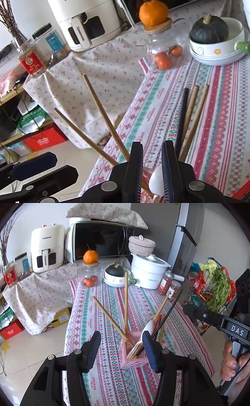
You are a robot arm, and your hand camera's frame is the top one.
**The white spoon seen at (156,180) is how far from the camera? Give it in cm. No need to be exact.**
Around 20cm.

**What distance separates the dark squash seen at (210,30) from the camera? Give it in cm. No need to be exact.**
44cm or so.

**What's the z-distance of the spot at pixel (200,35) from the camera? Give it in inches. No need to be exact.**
18in from the camera.

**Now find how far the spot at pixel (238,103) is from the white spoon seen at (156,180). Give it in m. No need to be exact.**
I get 0.27m.

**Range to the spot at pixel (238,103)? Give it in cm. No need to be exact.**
Roughly 36cm from the viewpoint.

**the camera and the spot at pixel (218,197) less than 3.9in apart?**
yes

